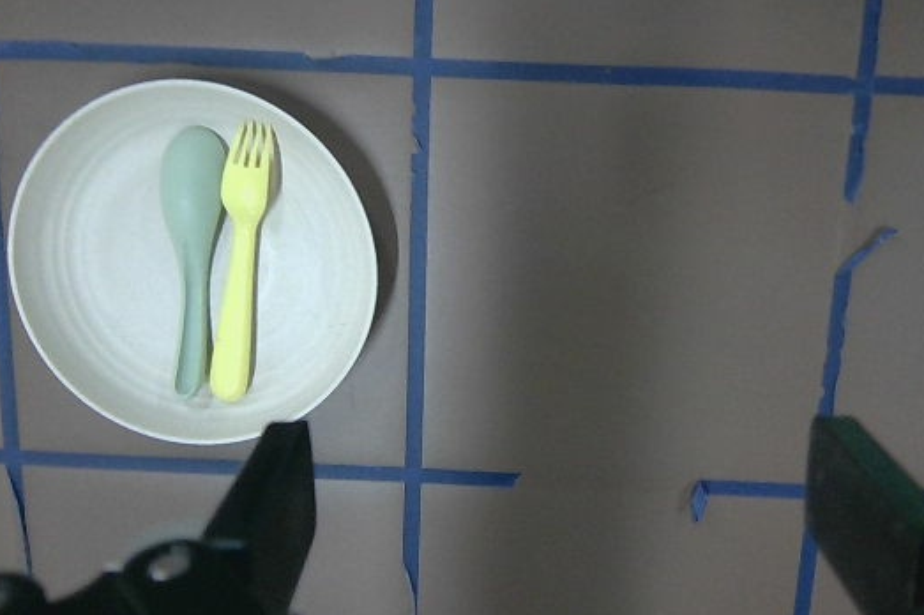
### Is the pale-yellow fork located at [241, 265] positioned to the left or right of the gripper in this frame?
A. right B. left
B.

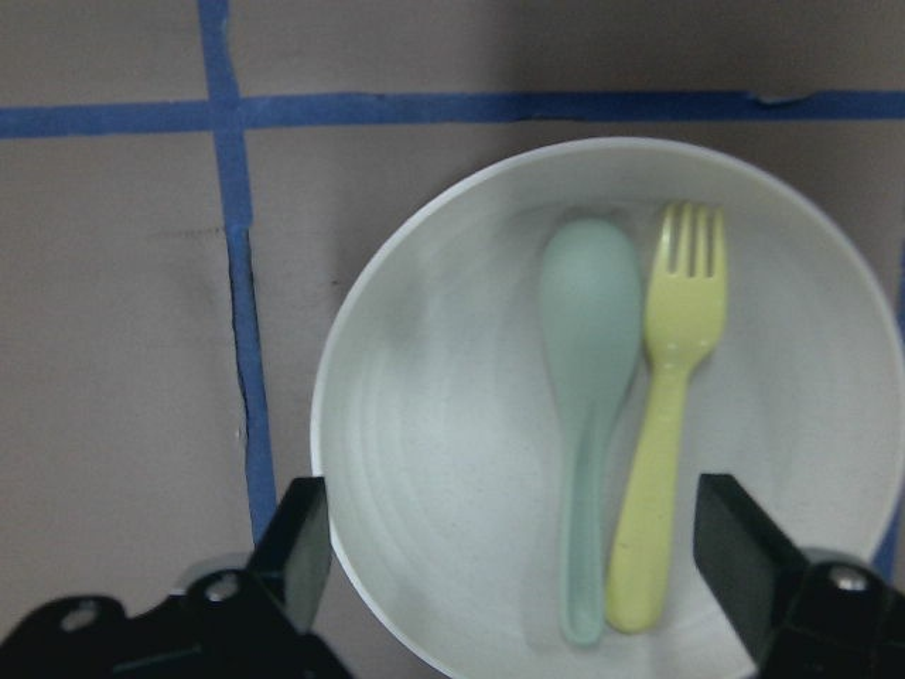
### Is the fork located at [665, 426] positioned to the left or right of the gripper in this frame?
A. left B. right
B.

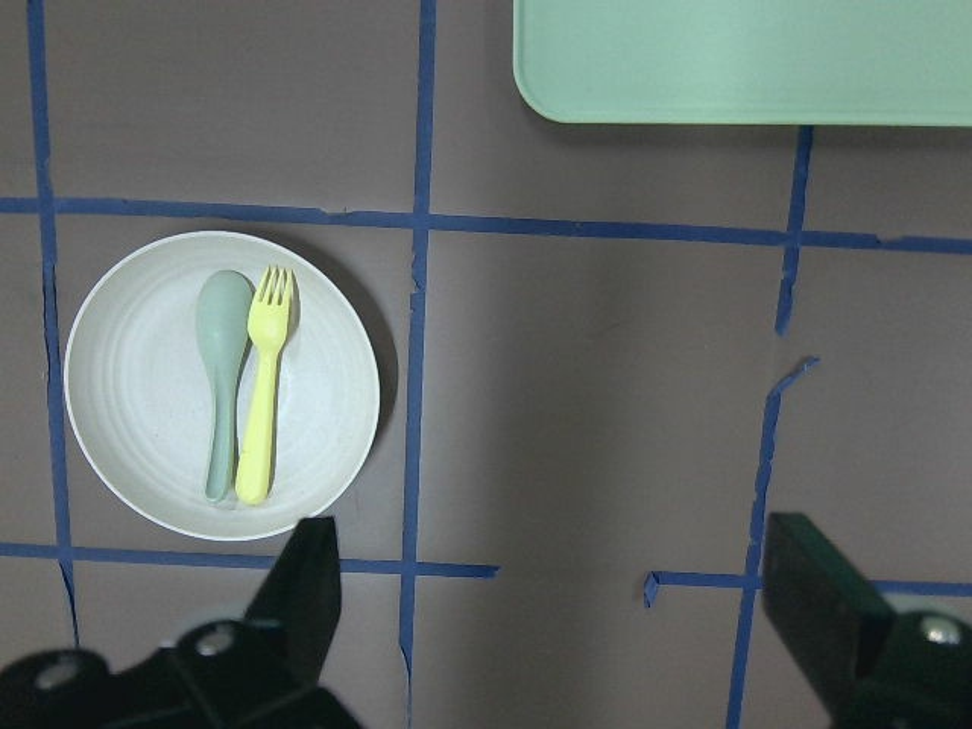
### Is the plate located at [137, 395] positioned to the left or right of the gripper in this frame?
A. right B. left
B.

